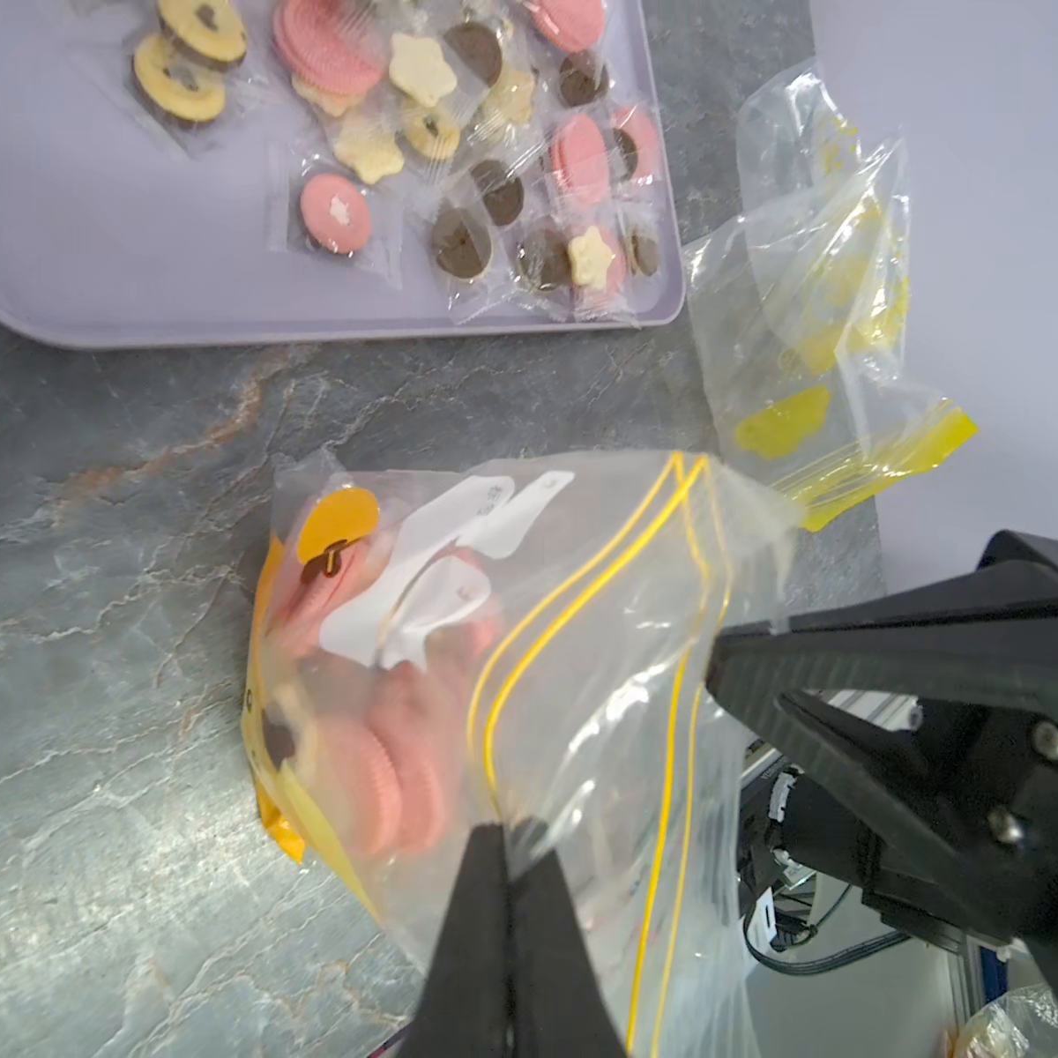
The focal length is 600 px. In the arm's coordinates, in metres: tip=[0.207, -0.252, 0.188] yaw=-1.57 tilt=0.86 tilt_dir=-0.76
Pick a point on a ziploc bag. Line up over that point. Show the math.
Ziploc bag: pixel (831, 424)
Where the gripper would land: (215, 704)
Gap right in the image ≈ 0.351 m
Gap up in the image ≈ 0.140 m
Image right, in the arm's axes = (cos(yaw), sin(yaw)) = (cos(-1.57), sin(-1.57)) = (0.001, -1.000)
Image up, in the arm's axes = (-sin(yaw), cos(yaw)) = (1.000, 0.001)
Move = gap right × image right + gap up × image up = 0.351 × (0.001, -1.000) + 0.140 × (1.000, 0.001) = (0.140, -0.351) m
Goal = tip + move = (0.207, -0.252) + (0.140, -0.351) = (0.347, -0.603) m
Distance to move = √(0.140² + (-0.351)²) = 0.378 m
Already lined up (within 0.02 m)? 0.378 ≥ 0.02, so no
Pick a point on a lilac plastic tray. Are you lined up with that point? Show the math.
Lilac plastic tray: pixel (102, 240)
Where the gripper would land: (215, 704)
Gap right in the image ≈ -0.046 m
Gap up in the image ≈ 0.156 m
Image right, in the arm's axes = (cos(yaw), sin(yaw)) = (cos(-1.57), sin(-1.57)) = (0.001, -1.000)
Image up, in the arm's axes = (-sin(yaw), cos(yaw)) = (1.000, 0.001)
Move = gap right × image right + gap up × image up = -0.046 × (0.001, -1.000) + 0.156 × (1.000, 0.001) = (0.156, 0.046) m
Goal = tip + move = (0.207, -0.252) + (0.156, 0.046) = (0.363, -0.206) m
Distance to move = √(0.156² + 0.046²) = 0.163 m
Lined up (within 0.02 m)? 0.163 ≥ 0.02, so no
